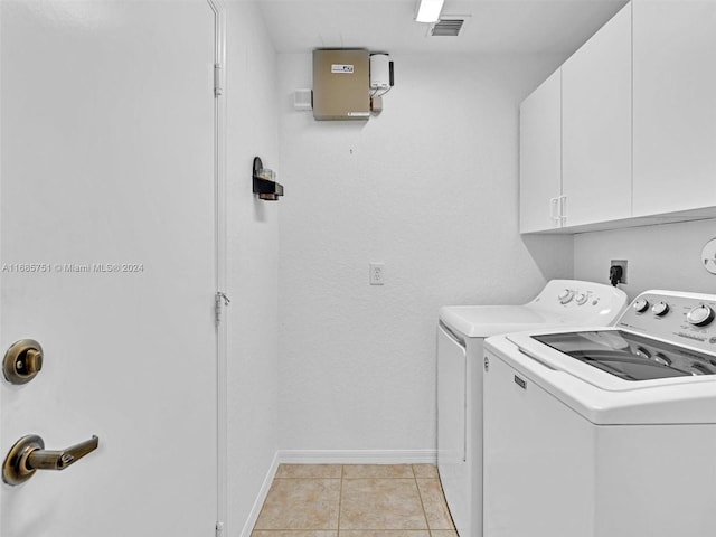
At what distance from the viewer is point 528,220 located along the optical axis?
248cm

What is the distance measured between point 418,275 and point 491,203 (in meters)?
0.61

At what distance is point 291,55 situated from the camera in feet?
8.51

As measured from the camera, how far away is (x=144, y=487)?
1042 millimetres

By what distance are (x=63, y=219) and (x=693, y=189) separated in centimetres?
161

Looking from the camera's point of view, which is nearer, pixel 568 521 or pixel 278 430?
pixel 568 521

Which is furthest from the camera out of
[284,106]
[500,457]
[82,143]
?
[284,106]

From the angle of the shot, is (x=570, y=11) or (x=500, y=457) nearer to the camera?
(x=500, y=457)

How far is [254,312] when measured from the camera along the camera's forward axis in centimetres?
206

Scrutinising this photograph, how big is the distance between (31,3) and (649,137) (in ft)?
5.52

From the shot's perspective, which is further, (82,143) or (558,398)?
(558,398)

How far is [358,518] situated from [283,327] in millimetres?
1102

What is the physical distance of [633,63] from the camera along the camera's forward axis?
1.54 m

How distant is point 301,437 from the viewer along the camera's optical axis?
8.70 ft

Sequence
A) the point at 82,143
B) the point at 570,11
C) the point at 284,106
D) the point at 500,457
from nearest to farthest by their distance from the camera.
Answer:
the point at 82,143, the point at 500,457, the point at 570,11, the point at 284,106

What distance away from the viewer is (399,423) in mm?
2656

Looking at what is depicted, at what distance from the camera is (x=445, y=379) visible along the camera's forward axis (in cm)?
230

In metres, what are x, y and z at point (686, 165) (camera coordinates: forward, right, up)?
(1.32, 0.98, 0.31)

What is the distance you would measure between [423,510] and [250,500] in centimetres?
84

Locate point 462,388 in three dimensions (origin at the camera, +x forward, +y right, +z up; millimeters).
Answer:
(1930, 459, -528)

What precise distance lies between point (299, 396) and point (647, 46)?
2337mm

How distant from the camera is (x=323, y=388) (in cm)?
266

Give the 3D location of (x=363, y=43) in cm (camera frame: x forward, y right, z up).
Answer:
(247, 3, 127)
